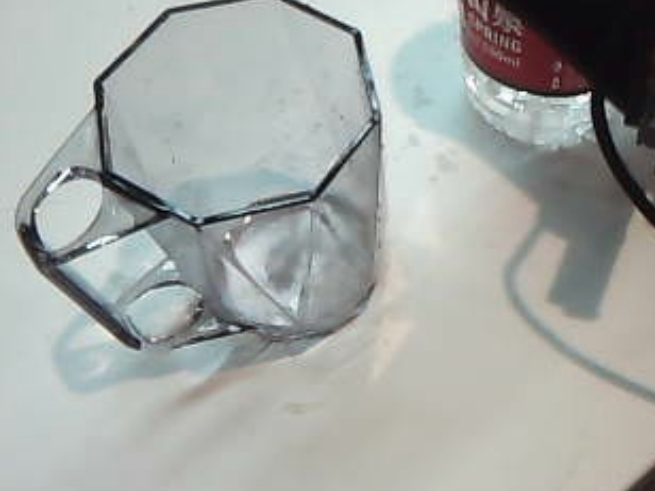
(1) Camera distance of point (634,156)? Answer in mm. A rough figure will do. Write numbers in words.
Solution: three hundred seventy millimetres
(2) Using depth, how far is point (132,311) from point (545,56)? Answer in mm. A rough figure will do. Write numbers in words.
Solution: one hundred seventy-three millimetres
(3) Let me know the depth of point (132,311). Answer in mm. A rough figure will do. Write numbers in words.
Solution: three hundred sixty-three millimetres
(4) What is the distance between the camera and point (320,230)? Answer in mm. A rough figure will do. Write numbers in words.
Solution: two hundred eighty-six millimetres
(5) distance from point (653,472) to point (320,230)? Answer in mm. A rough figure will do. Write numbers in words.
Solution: one hundred thirty-nine millimetres
